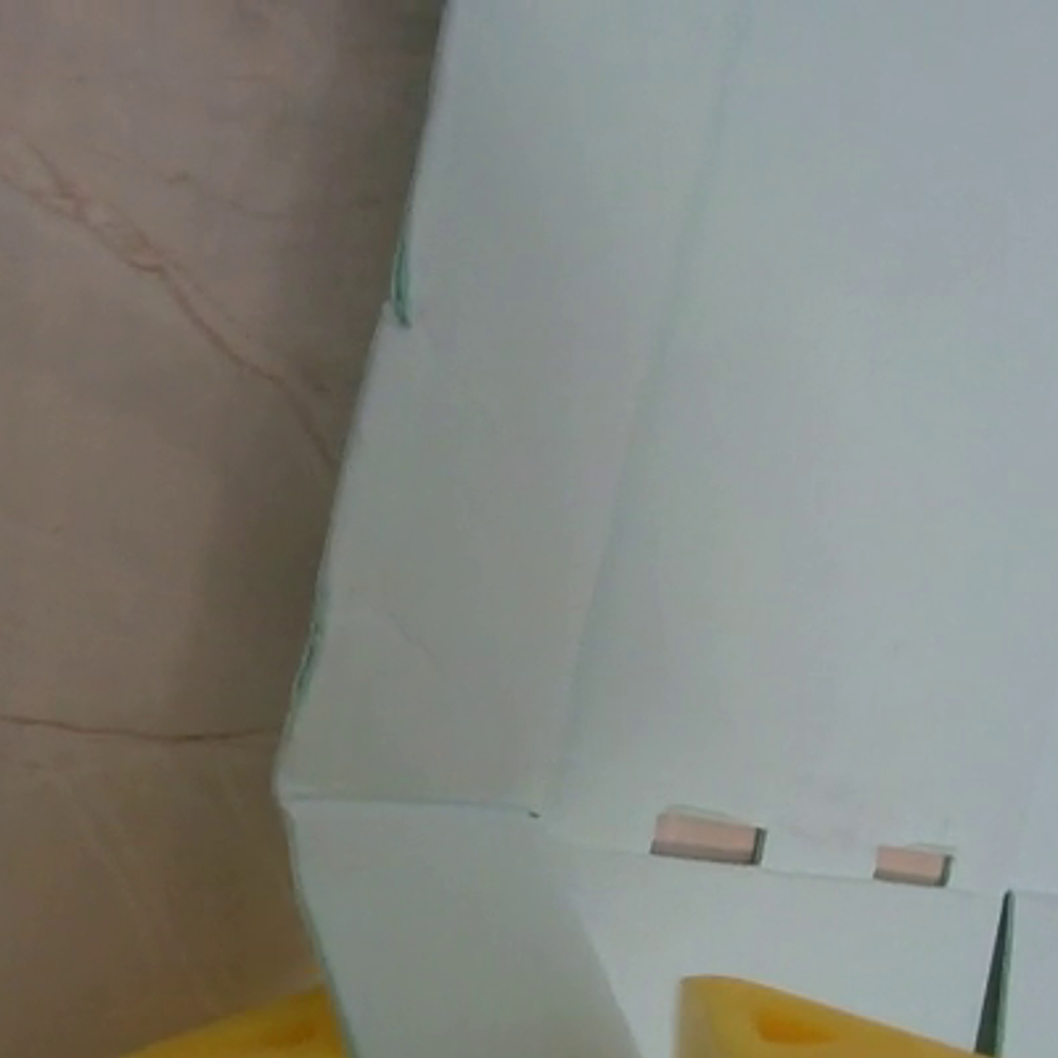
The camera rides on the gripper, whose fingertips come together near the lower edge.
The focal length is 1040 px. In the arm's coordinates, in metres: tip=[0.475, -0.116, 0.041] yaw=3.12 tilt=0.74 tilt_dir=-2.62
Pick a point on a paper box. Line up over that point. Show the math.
Paper box: at (860, 450)
Where the gripper would land: (536, 1031)
Offset right in the image ≈ 0.062 m
Offset up in the image ≈ 0.054 m
Image right, in the arm's axes = (cos(yaw), sin(yaw)) = (cos(3.12), sin(3.12)) = (-1.000, 0.022)
Image up, in the arm's axes = (-sin(yaw), cos(yaw)) = (-0.022, -1.000)
Move = offset right · image right + offset up · image up = 0.062 · (-1.000, 0.022) + 0.054 · (-0.022, -1.000) = (-0.063, -0.053) m
Goal = tip + move = (0.475, -0.116) + (-0.063, -0.053) = (0.412, -0.169) m
Distance to move = √((-0.063)² + (-0.053)²) = 0.082 m
Already lined up (within 0.02 m)? 0.082 ≥ 0.02, so no
